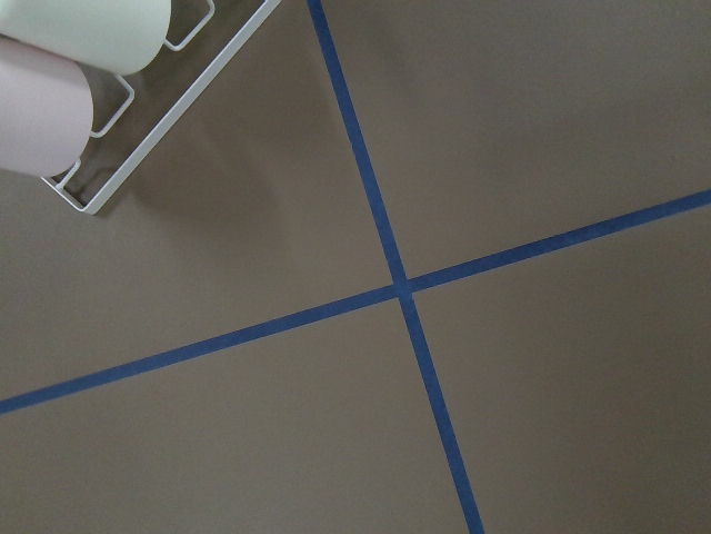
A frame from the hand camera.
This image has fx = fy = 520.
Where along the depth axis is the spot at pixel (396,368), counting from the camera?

36.2 cm

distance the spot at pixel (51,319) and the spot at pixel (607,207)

40.9 cm

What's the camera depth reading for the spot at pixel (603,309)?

35.3 cm

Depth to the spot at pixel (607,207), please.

35.7 cm

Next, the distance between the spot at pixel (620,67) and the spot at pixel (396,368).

26.4 cm

